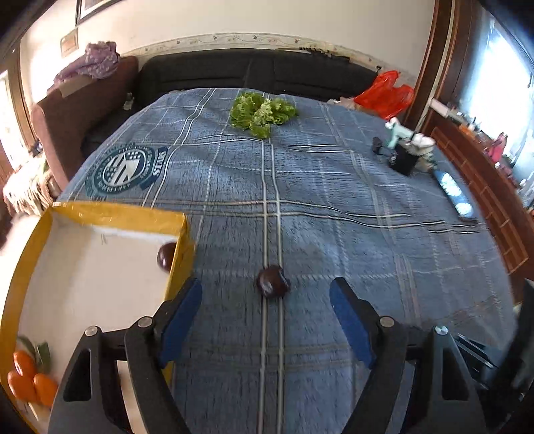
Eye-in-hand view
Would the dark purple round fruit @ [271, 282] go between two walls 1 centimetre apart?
Nope.
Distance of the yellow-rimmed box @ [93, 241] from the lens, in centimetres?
Approx. 17.4 centimetres.
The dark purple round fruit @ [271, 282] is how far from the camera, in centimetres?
Approx. 16.0 centimetres.
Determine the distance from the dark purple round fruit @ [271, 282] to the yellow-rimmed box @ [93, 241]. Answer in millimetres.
Approx. 206 millimetres.
